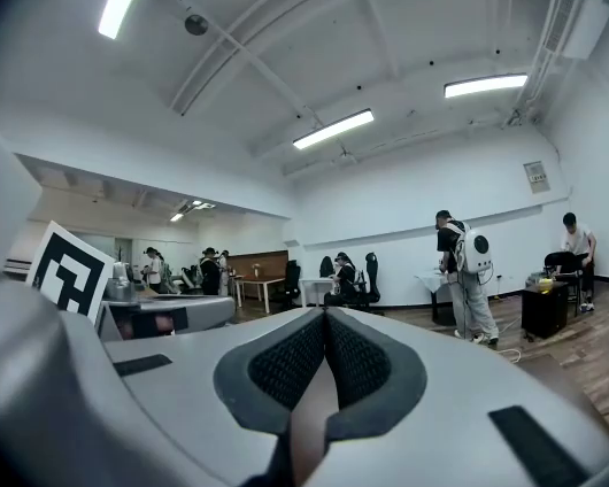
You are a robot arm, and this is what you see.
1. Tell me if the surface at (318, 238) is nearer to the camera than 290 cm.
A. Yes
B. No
B. No
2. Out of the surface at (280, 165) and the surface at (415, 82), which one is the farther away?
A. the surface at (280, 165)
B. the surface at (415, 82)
A. the surface at (280, 165)
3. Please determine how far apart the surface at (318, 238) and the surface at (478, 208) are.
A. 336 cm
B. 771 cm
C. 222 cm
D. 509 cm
A. 336 cm
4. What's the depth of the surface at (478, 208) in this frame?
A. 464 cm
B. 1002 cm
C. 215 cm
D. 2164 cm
C. 215 cm
